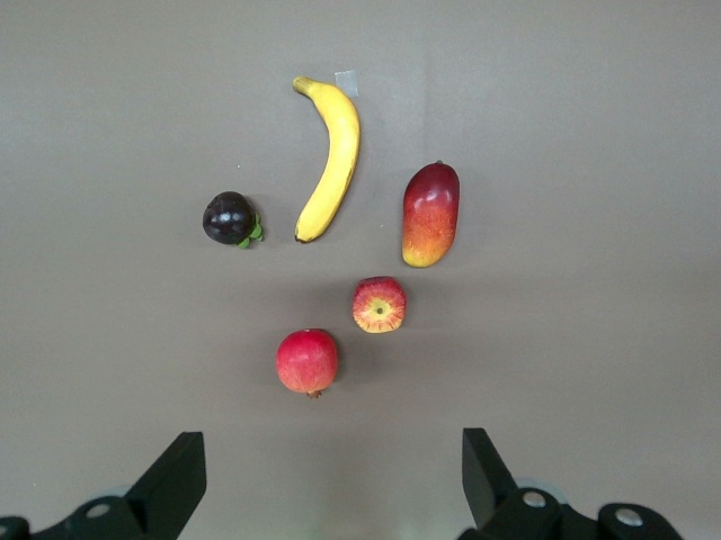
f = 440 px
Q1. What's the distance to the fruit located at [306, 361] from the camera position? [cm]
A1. 51.5

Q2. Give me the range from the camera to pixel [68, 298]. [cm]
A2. 58.8

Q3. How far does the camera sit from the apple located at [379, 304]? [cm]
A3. 50.5

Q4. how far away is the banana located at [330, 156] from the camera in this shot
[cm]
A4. 50.1

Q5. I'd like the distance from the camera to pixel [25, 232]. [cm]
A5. 57.0

